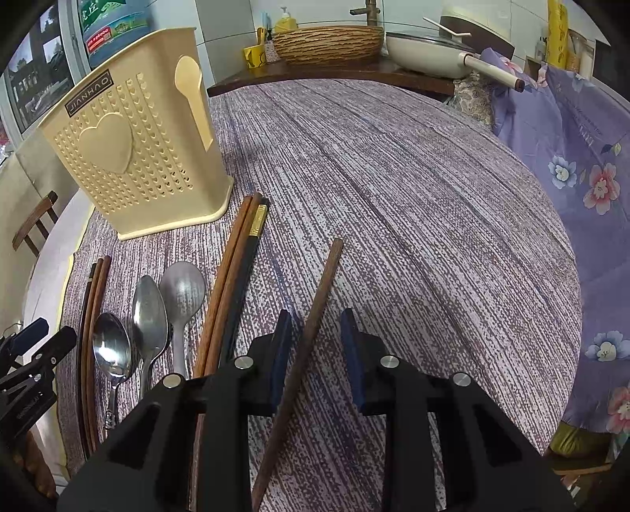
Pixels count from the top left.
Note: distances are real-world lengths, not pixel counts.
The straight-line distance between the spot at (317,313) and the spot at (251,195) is 4.5 inches.
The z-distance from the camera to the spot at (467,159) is 8.6 inches.
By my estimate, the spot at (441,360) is 4.2 inches from the camera.
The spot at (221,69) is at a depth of 26.3 inches.
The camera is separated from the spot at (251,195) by 7.5 inches.
